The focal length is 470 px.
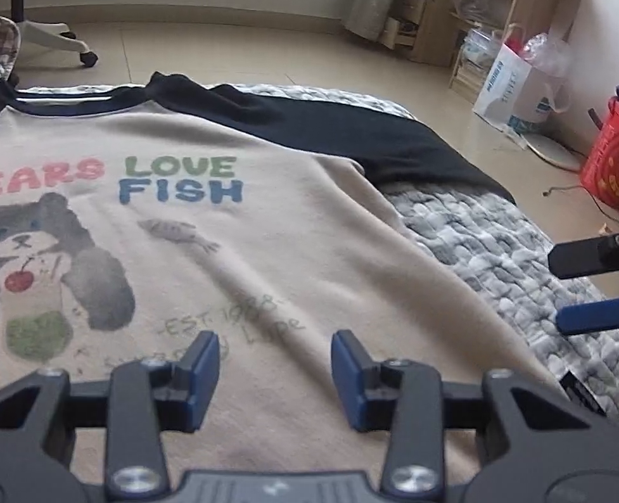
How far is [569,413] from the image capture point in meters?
0.079

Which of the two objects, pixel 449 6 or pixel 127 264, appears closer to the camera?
pixel 127 264

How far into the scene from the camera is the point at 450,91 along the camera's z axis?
6.874 feet

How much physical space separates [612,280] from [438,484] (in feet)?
4.497

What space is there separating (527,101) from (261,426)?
6.257 feet

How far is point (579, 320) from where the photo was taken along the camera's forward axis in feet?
0.848

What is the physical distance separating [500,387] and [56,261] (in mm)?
217

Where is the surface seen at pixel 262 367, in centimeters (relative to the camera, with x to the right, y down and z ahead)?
(-2.0, 5.1, 20.5)

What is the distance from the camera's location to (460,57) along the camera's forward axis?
80.34 inches

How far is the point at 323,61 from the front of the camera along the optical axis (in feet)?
6.629

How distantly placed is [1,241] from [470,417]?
242mm

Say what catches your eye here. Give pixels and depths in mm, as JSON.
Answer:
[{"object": "beige sweatshirt", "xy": [166, 265], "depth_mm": 240}, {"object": "white bag", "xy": [514, 88], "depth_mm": 1703}, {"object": "grey knitted blanket", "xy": [483, 253], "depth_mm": 321}]

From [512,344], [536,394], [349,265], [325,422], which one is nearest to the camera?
[536,394]

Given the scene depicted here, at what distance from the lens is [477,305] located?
0.242m

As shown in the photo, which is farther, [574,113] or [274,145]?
[574,113]

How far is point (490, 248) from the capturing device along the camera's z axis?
33.0 centimetres

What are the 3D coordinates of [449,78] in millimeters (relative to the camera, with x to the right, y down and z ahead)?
(731, -875, 2255)

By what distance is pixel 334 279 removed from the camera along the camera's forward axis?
25.7 cm
